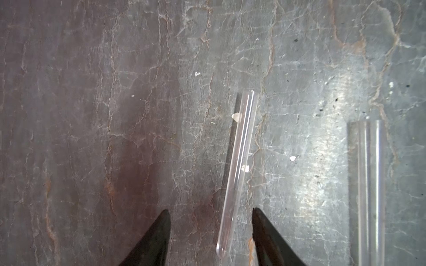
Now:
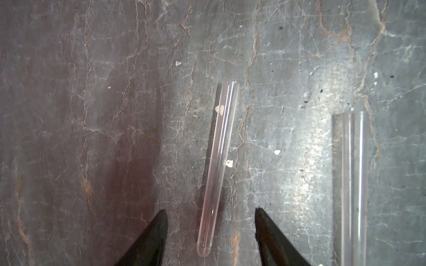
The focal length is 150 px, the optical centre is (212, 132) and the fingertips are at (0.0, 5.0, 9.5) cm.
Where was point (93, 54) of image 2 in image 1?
[118, 65]
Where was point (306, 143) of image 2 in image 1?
[322, 149]
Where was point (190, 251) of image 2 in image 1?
[207, 253]
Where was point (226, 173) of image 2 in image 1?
[242, 178]
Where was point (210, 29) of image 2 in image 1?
[228, 42]
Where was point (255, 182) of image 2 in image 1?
[271, 187]
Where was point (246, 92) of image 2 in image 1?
[262, 101]
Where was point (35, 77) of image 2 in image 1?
[66, 86]
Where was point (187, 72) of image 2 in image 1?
[205, 82]
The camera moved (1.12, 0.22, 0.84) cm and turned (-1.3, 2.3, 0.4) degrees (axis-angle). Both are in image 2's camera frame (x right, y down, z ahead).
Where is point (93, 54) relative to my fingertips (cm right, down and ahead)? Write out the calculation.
Same point in image 1: (118, 65)
Lens distortion: small
With the camera's turn undone = (118, 65) rotated by (1.3, -2.3, -0.4) degrees = (108, 60)
Disparity in x = 108 - 93 = 15 px
Pixels from centre = 108 - 212 = -104 px
Depth = (focal length * move right - pixels from centre * move ahead) / disparity = (150 * 1.12 - (-104) * 0.84) / 15 = (168 - (-87.36)) / 15 = 255.36 / 15 = 17.0 cm
Right of the camera ≈ -13.5 cm
Down from the camera ≈ -8.3 cm
From the fingertips = (right, down, depth) - fingertips = (-13.5, -8.3, 17.0) - (0.0, 5.0, 9.5) = (-13.5, -13.3, 7.5) cm
Would the fingertips close on that exact spot? no
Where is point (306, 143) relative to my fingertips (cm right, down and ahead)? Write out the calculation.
Same point in image 1: (322, 149)
Lens distortion: small
With the camera's turn undone = (322, 149) rotated by (1.3, -2.3, -0.4) degrees = (313, 144)
Disparity in x = 313 - 306 = 7 px, too small to triangulate
Depth ≈ 13.0 cm
Right of the camera = (x - centre x) * depth / focal length = (306 - 212) * 13.0 / 150 = 8.1 cm
Down from the camera = (y - centre y) * depth / focal length = (143 - 132) * 13.0 / 150 = 1.0 cm
From the fingertips = (right, down, depth) - fingertips = (8.1, 1.0, 13.0) - (0.0, 5.0, 9.5) = (8.1, -4.0, 3.5) cm
Would the fingertips close on that exact spot? no
